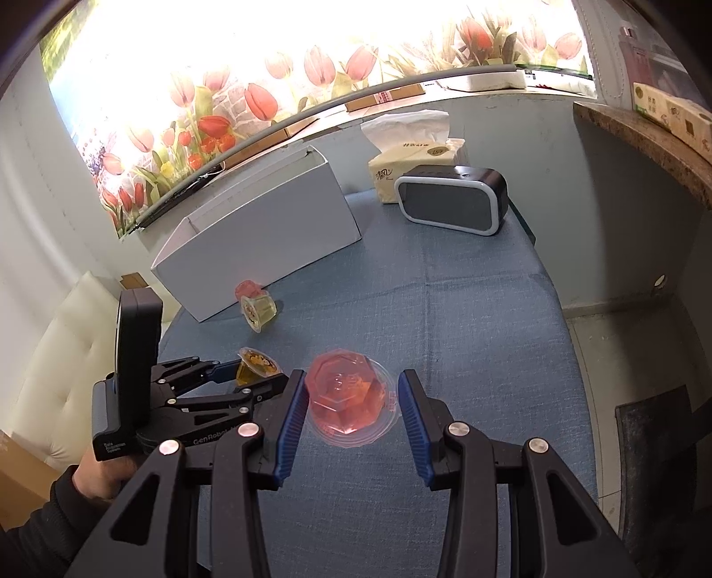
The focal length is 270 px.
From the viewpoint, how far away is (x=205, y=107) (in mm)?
430

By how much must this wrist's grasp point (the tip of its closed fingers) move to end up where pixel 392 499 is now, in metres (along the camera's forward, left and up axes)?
(0.021, -0.026, -0.093)

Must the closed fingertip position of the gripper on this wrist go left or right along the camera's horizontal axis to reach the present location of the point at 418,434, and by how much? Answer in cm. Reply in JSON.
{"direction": "right", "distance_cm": 1.9}

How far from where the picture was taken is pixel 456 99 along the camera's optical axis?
15.33 inches

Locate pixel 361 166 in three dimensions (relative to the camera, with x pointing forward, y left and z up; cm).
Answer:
(54.1, -2.1, 30.9)

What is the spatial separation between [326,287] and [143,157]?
703mm

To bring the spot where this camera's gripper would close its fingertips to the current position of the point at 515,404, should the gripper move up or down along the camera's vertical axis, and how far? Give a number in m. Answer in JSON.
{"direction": "down", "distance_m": 0.033}

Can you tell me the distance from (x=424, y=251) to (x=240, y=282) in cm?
25.0

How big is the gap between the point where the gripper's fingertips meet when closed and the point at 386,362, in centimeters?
10.2

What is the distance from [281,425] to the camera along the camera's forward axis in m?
0.077

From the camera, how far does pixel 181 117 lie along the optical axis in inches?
17.37

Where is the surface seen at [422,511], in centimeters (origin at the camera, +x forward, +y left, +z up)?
(13.8, -4.6, -13.2)

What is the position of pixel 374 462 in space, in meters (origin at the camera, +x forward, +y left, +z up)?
(0.173, -0.017, -0.111)

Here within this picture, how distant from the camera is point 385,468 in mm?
167

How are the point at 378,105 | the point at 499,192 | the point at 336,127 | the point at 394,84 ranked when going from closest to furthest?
1. the point at 499,192
2. the point at 394,84
3. the point at 336,127
4. the point at 378,105

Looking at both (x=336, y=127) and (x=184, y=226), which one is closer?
(x=184, y=226)

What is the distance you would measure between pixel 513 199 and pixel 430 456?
637 mm

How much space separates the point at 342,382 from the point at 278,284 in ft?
0.941

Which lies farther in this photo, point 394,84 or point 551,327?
point 394,84

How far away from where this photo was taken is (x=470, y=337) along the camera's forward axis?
0.694ft

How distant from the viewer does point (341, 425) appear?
10.7 cm

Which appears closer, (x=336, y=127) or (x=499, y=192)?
(x=499, y=192)

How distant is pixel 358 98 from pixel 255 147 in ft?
1.022

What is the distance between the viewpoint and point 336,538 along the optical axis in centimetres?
14.0

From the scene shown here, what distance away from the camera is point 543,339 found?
7.14 inches

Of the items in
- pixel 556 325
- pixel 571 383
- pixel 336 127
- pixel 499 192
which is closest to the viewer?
pixel 571 383

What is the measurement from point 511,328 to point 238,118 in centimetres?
63.6
